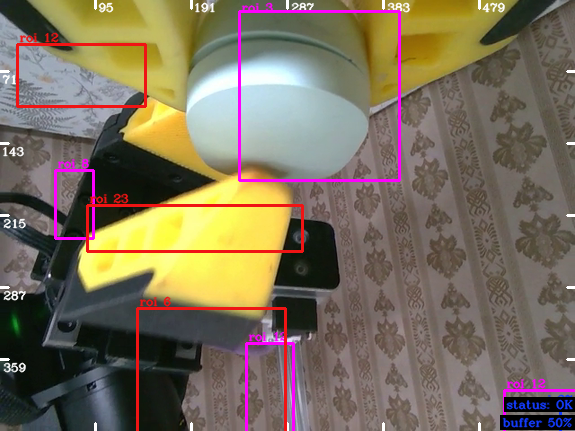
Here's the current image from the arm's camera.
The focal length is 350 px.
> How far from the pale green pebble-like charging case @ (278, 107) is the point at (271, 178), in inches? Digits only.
1.0
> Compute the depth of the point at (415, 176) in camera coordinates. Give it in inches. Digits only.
24.8
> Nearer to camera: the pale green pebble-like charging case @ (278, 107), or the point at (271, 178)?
pale green pebble-like charging case @ (278, 107)
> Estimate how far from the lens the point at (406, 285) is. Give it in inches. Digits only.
25.0
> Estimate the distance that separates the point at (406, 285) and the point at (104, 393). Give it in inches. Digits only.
22.1
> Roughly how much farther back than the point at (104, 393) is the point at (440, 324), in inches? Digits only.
16.1
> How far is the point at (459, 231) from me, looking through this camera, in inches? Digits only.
22.1
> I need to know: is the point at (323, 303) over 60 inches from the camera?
no
